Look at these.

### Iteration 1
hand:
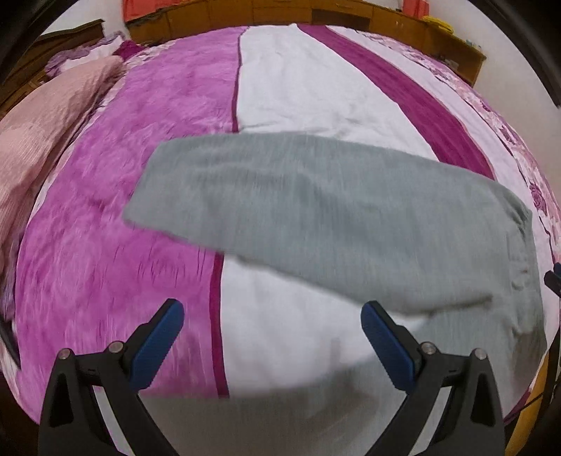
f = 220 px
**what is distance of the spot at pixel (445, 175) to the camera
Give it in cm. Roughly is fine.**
Maybe 21cm.


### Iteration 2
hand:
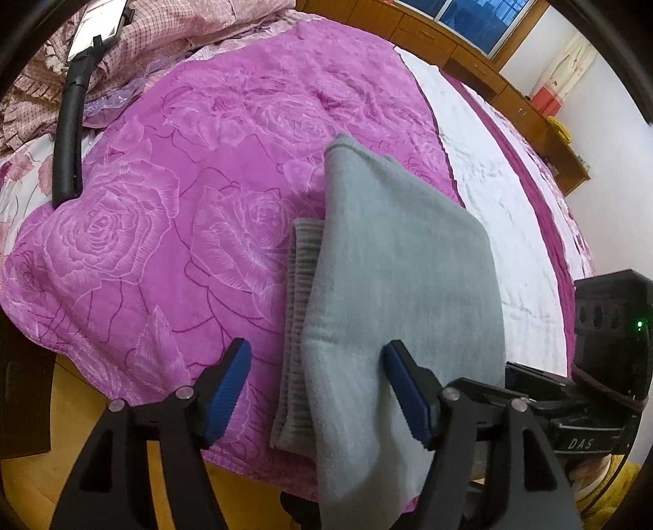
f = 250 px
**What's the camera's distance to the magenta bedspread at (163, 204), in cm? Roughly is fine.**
Close to 12cm.

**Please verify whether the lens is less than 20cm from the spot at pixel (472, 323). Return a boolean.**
True

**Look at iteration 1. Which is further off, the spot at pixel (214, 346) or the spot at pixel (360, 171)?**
The spot at pixel (360, 171) lies farther out.

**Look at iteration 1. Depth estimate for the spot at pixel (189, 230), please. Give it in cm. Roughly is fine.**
19cm, roughly.

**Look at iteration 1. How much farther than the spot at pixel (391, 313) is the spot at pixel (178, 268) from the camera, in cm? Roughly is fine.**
Estimated 3cm.

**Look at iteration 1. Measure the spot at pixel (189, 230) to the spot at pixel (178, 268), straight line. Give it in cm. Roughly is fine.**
I get 4cm.

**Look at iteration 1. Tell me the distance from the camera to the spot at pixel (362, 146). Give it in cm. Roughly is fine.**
23cm from the camera.

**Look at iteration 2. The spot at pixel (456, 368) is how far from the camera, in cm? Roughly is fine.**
It's 12cm away.

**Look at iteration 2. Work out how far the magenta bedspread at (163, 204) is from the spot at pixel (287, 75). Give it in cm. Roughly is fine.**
Roughly 29cm.

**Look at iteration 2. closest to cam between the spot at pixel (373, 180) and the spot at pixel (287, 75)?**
The spot at pixel (373, 180) is nearer.

